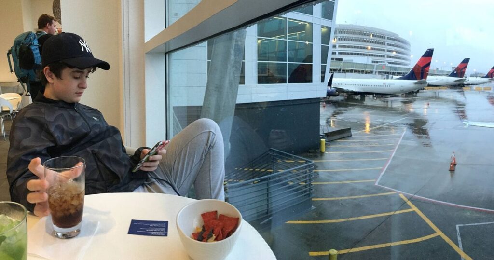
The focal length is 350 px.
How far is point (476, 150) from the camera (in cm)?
127.5
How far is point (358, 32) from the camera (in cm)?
137.8
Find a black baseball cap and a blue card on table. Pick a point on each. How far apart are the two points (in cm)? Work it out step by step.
Black baseball cap: at (70, 52), depth ≈ 123.6 cm
Blue card on table: at (148, 227), depth ≈ 80.6 cm
Offset across the image ≈ 63.1 cm
Depth offset = 123.6 − 80.6 = 43.0 cm
Distance = √(offset across the image² + depth offset²) = √(63.1² + 43.0²) = 76.4 cm
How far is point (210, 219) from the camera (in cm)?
72.2
